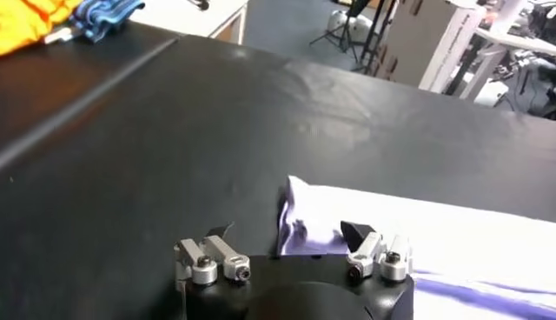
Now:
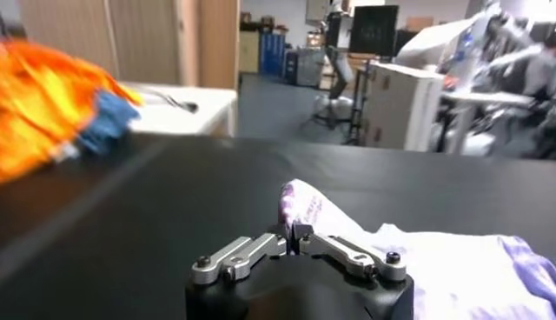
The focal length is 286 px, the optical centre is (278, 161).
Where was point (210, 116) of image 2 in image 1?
[222, 16]
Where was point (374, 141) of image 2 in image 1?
[387, 72]
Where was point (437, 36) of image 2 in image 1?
out of view
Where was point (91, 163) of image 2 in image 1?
[85, 49]
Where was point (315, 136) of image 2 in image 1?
[325, 56]
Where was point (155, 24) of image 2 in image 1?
out of view
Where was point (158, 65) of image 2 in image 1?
out of view
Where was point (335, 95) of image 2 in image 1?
[355, 12]
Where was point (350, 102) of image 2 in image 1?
[369, 23]
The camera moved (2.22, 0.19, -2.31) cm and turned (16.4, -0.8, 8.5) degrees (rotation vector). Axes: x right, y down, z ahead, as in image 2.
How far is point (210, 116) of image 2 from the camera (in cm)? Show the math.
Same point in image 1: (222, 16)
Lens distortion: small
Without the rotation = (222, 16) rotated by (-16.4, 0.8, -8.5) degrees = (218, 116)
Disparity in x = 218 - 210 = 8 px, too small to triangulate
Estimated depth ≈ 83.1 cm
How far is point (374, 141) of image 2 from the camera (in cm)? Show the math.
Same point in image 1: (387, 72)
Lens distortion: small
Without the rotation = (387, 72) rotated by (-16.4, 0.8, -8.5) degrees = (378, 142)
Disparity in x = 378 - 374 = 4 px, too small to triangulate
Estimated depth ≈ 172.0 cm
